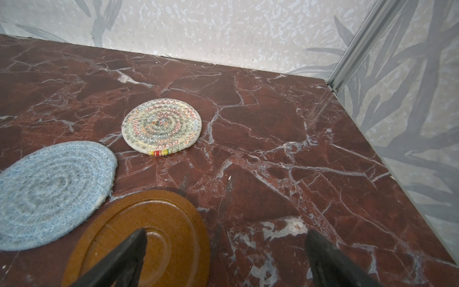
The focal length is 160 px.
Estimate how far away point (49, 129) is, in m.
0.208
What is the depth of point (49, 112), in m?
0.224
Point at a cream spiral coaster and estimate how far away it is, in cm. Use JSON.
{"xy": [161, 127], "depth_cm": 22.8}
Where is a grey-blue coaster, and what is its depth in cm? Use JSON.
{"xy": [56, 184], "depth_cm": 16.2}
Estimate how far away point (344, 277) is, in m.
0.064
